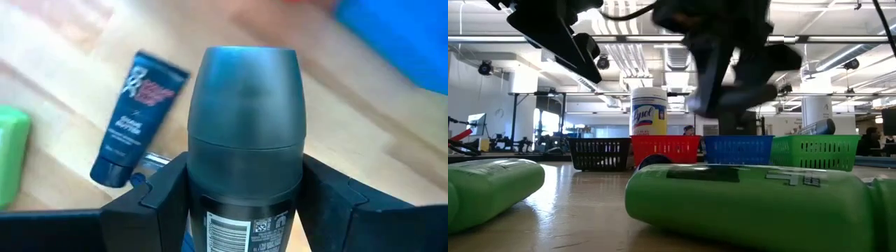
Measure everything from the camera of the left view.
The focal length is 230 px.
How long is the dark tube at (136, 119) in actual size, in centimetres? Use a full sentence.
Measured along its longest side, the dark tube at (136, 119) is about 10 centimetres.
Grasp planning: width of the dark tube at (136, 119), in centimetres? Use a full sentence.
Measured across, the dark tube at (136, 119) comes to 4 centimetres.
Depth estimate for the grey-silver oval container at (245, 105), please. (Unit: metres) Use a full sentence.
Relative to the camera, the grey-silver oval container at (245, 105) sits at a depth of 0.07 metres.
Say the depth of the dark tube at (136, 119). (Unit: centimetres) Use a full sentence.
Relative to the camera, the dark tube at (136, 119) sits at a depth of 17 centimetres.
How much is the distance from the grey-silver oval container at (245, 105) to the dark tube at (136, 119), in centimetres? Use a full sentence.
The distance of the grey-silver oval container at (245, 105) from the dark tube at (136, 119) is about 12 centimetres.
